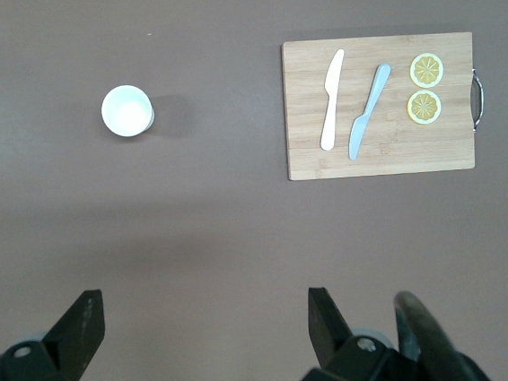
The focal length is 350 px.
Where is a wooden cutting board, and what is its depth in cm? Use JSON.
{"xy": [398, 145], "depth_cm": 60.1}
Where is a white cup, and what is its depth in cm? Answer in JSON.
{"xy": [127, 109], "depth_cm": 54.6}
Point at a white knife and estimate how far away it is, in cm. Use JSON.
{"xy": [332, 76], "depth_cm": 58.7}
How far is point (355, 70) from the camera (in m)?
0.590
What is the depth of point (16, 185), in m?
0.609
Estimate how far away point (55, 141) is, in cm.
60.6
